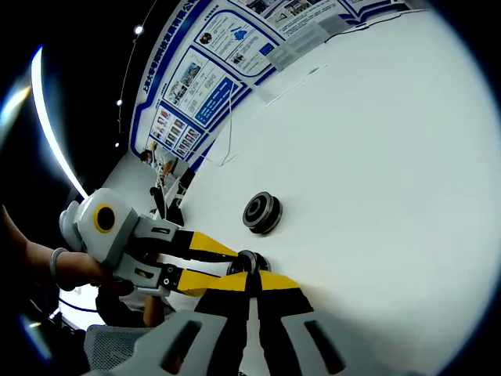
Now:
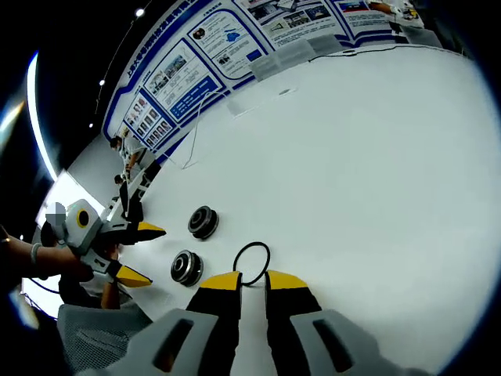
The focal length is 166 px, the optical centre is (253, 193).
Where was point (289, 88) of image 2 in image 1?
[317, 66]
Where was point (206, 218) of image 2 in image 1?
[267, 206]
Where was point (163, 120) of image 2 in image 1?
[190, 128]
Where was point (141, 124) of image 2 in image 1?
[168, 135]
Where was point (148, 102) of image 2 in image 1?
[171, 113]
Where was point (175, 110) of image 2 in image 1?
[200, 116]
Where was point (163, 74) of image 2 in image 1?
[180, 83]
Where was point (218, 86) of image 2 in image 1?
[239, 85]
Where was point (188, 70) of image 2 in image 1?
[204, 75]
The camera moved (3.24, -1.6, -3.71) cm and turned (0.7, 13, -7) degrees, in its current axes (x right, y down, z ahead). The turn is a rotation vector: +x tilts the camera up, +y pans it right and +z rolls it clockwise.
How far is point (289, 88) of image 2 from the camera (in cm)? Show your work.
Match in image 1: (317, 66)
Lens distortion: too large to triangulate
Depth by eye ≈ 44.5 cm
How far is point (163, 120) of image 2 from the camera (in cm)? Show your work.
Match in image 1: (190, 128)
Lens distortion: too large to triangulate
Depth by eye ≈ 248.3 cm
